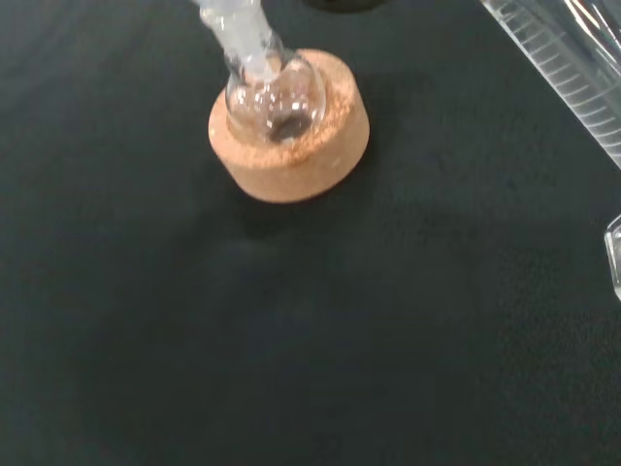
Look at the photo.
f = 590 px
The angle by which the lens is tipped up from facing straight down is 37°.
